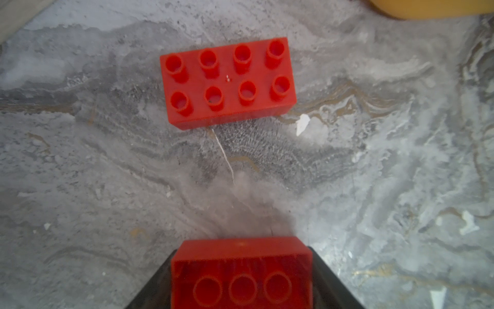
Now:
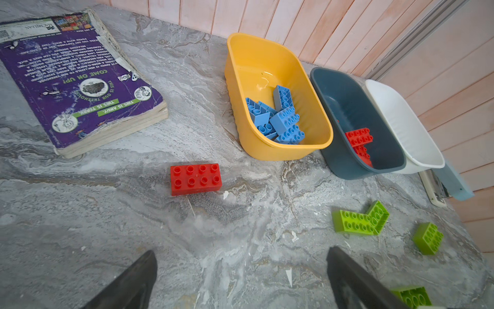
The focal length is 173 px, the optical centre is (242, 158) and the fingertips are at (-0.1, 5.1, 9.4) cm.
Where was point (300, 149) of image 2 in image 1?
out of view
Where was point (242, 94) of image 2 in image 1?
out of view
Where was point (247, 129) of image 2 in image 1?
out of view
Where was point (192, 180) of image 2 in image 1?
[216, 93]
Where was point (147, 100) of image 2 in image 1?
out of view
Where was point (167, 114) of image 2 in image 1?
out of view
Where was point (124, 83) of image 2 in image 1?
out of view
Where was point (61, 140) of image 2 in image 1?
out of view
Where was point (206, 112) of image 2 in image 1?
out of view
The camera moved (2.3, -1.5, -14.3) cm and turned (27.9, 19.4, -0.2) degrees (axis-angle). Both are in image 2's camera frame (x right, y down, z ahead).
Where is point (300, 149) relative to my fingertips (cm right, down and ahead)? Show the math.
Match in image 1: out of view, so can't triangulate
Estimated depth ≈ 25.7 cm
Right of the camera = (x - centre x) · depth / focal length = (300 - 242) · 25.7 / 173 = 8.6 cm
Down from the camera = (y - centre y) · depth / focal length = (149 - 158) · 25.7 / 173 = -1.3 cm
Offset = (right, down, depth) - fingertips = (8.6, -1.3, 25.7) - (-0.1, 5.1, 9.4) = (8.7, -6.4, 16.3) cm
Would closing now pinch that exact spot? no
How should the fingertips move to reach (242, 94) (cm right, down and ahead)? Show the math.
Match in image 1: out of view, so can't triangulate
Estimated depth ≈ 25.6 cm
Right of the camera ≈ 0.0 cm
Down from the camera ≈ -8.8 cm
Offset = (right, down, depth) - fingertips = (0.0, -8.8, 25.6) - (-0.1, 5.1, 9.4) = (0.1, -13.9, 16.2) cm
Would closing now pinch that exact spot? no
